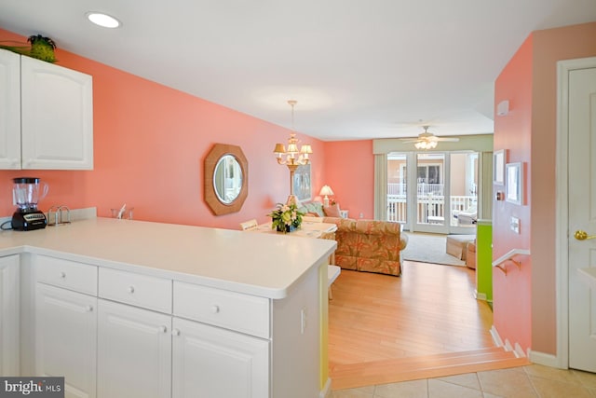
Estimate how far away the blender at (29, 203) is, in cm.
205.3
